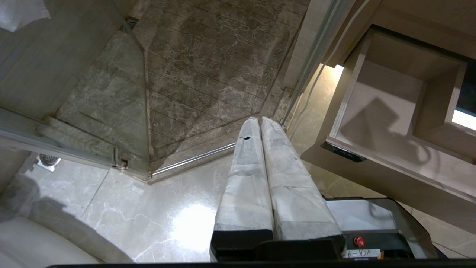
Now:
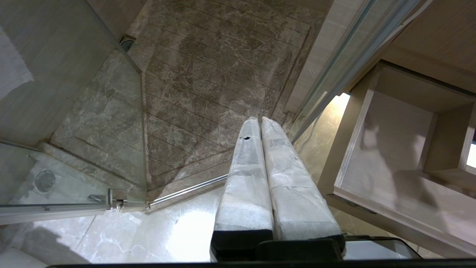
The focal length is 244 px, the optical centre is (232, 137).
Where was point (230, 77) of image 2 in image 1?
[229, 56]
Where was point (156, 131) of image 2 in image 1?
[158, 106]
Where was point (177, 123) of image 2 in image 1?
[178, 99]
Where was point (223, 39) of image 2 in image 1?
[223, 20]
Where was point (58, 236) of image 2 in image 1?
[64, 205]
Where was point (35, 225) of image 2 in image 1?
[41, 195]
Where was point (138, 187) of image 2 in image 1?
[141, 158]
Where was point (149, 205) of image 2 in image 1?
[151, 175]
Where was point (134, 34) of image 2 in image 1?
[136, 16]
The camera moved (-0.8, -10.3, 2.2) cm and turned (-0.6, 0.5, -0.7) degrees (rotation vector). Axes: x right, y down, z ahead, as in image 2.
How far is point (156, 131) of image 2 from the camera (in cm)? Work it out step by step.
Same point in image 1: (158, 106)
Lens distortion: small
Corrected for the turn = (158, 106) rotated by (0.6, -0.5, 0.7) degrees = (156, 102)
Disparity in y = 102 - 131 = -29 px
Pixels from centre = 102 - 137 = -35 px
Depth = (focal length · move down - pixels from centre · move ahead) / disparity = (244 · (-10.3) - (-35) · 2.2) / (-29) = (-2513.2 - (-77)) / (-29) = -2436.2 / (-29) = 84.0 cm
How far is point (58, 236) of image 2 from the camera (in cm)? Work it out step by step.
Same point in image 1: (64, 205)
Lens distortion: small
Corrected for the turn = (64, 205) rotated by (0.6, -0.5, 0.7) degrees = (61, 201)
Disparity in y = 201 - 236 = -35 px
Pixels from centre = 201 - 137 = 64 px
Depth = (focal length · move down - pixels from centre · move ahead) / disparity = (244 · (-10.3) - 64 · 2.2) / (-35) = (-2513.2 - 140.8) / (-35) = -2654 / (-35) = 75.8 cm
